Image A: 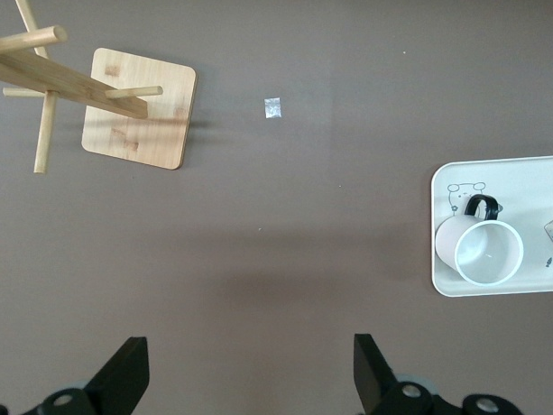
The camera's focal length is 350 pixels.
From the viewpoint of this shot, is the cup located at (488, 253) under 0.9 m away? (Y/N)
Y

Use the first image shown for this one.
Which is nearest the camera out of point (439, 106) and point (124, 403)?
point (124, 403)

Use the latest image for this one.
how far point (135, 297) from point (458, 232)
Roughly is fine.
about 0.51 m

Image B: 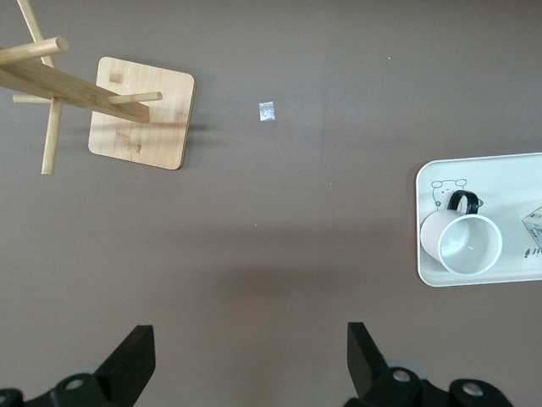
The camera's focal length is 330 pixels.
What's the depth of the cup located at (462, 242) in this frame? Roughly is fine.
about 0.55 m

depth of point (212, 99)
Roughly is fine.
about 0.54 m

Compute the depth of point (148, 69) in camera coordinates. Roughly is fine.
about 0.53 m

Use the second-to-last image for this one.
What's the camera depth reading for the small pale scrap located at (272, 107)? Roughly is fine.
about 0.54 m

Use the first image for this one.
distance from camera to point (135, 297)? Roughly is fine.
about 0.58 m

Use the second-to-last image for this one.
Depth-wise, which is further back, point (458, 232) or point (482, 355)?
point (482, 355)

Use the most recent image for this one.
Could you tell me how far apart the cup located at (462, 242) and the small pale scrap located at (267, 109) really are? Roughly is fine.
about 0.39 m

